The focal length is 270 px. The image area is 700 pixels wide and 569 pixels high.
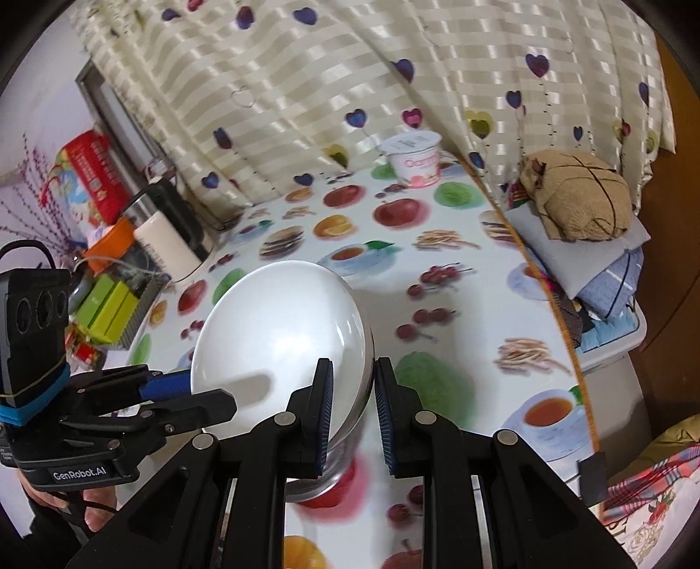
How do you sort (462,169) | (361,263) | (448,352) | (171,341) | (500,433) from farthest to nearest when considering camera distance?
(462,169), (171,341), (361,263), (448,352), (500,433)

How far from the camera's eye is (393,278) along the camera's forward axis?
346mm

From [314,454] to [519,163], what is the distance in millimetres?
743

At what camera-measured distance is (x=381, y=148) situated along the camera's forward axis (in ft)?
1.464

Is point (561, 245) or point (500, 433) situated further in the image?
point (561, 245)

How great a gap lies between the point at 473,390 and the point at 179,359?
17.49 inches

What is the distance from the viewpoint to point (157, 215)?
1.421 ft

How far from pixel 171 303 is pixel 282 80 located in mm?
551

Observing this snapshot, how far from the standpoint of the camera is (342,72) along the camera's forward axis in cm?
41.0

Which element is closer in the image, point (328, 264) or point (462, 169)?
point (328, 264)

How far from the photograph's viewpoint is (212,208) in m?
0.637

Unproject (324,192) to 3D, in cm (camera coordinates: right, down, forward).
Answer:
(-5.6, -23.9, 58.0)

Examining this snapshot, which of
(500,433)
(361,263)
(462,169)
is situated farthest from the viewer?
(462,169)

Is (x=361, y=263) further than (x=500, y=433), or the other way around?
(x=361, y=263)

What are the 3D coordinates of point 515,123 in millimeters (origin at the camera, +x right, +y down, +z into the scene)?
(381, -398, 433)

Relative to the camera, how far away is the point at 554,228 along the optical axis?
0.454m

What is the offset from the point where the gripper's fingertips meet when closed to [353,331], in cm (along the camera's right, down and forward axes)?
(0.1, -1.8, 1.3)

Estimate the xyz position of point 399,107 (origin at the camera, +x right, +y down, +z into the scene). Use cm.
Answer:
(10.9, -41.3, 47.4)

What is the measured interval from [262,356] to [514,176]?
720 mm

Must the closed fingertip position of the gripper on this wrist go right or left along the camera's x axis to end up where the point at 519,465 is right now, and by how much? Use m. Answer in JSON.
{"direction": "right", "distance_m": 0.045}

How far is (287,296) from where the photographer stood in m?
0.164

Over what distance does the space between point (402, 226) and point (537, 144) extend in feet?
1.609

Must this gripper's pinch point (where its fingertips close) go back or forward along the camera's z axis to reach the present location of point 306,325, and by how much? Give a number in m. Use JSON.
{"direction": "forward", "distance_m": 0.036}

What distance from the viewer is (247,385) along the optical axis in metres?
0.158

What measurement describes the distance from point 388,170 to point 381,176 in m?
0.034

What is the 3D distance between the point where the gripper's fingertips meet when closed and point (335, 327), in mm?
35

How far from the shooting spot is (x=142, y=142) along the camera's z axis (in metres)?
0.564
